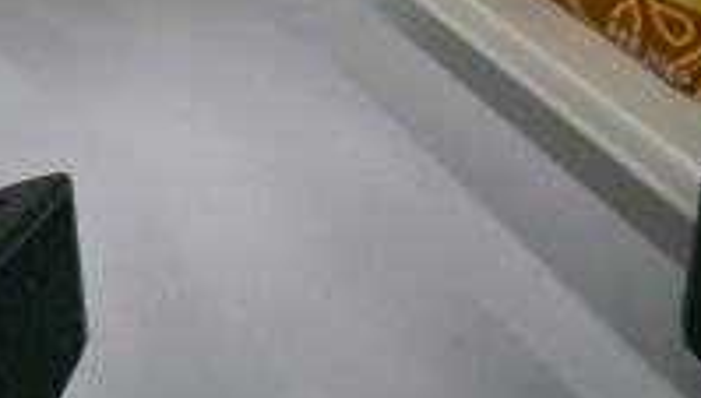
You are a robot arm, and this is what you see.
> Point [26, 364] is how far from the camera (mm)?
77 millimeters
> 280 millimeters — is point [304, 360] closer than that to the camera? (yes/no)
Yes
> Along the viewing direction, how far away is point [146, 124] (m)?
0.151 meters
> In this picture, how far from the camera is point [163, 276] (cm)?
13.1 centimeters
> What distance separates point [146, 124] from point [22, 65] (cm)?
3.4 centimeters
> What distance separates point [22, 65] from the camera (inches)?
6.3 inches
